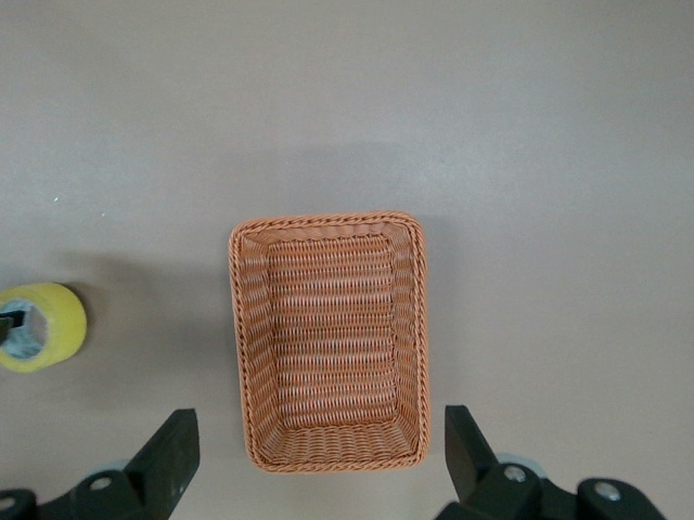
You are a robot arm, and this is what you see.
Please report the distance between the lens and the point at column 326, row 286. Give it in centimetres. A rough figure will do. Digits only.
58
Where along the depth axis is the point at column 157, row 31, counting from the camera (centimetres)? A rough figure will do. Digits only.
55
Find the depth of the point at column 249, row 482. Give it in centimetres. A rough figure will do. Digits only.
62
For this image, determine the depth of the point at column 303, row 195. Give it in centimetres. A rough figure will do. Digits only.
57
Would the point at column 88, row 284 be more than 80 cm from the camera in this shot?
no
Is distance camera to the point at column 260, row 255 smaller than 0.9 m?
yes
